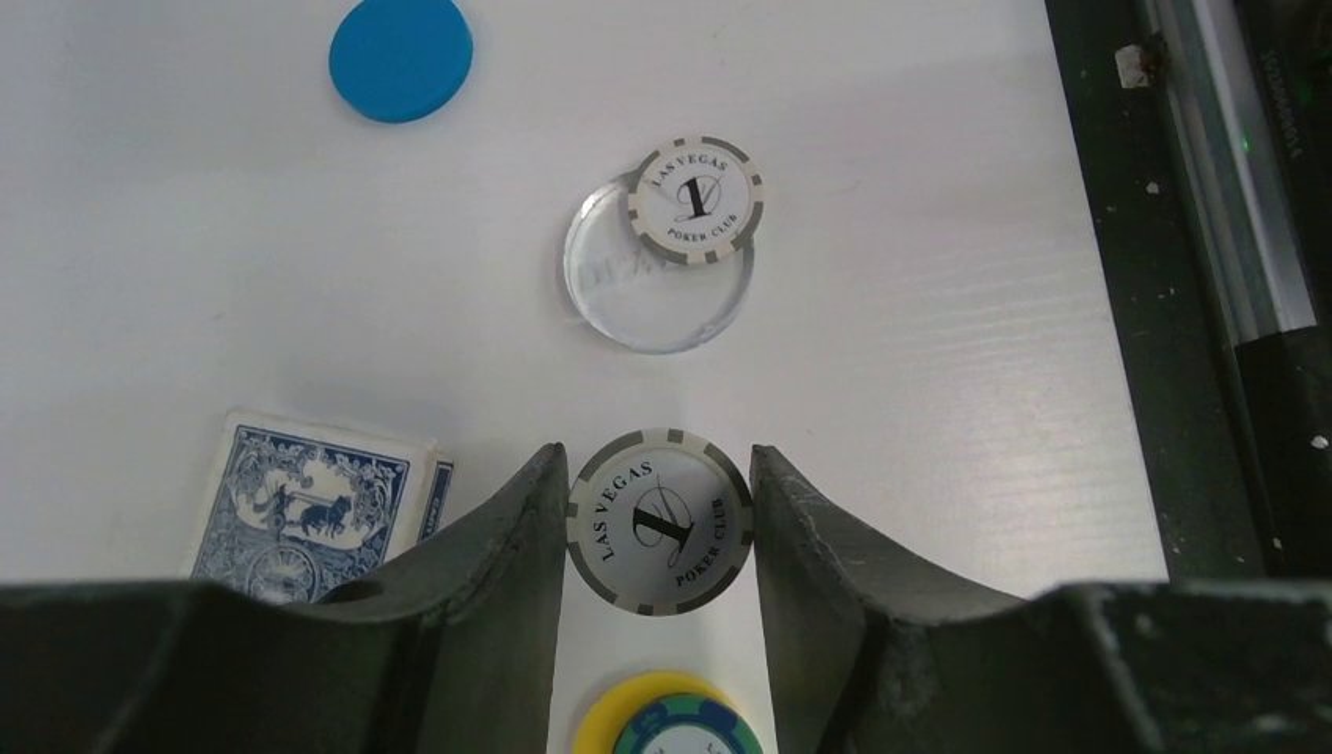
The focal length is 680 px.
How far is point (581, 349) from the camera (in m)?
0.207
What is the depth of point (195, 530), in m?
0.191
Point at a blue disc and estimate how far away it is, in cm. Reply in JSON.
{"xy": [399, 54], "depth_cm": 23.2}
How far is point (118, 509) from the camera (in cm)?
21.4
